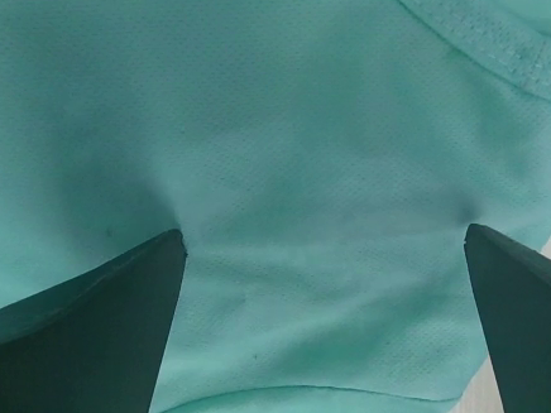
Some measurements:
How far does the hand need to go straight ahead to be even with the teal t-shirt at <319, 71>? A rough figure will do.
around 2 centimetres

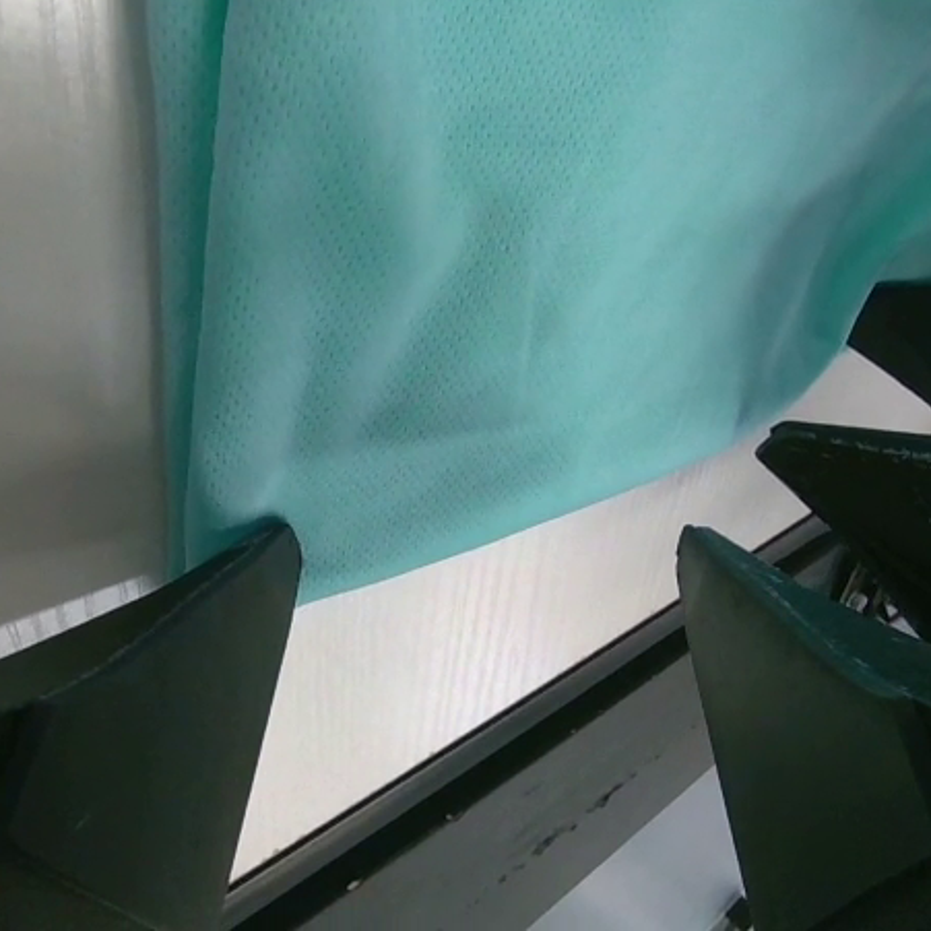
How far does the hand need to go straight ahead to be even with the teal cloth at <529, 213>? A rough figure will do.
around 5 centimetres

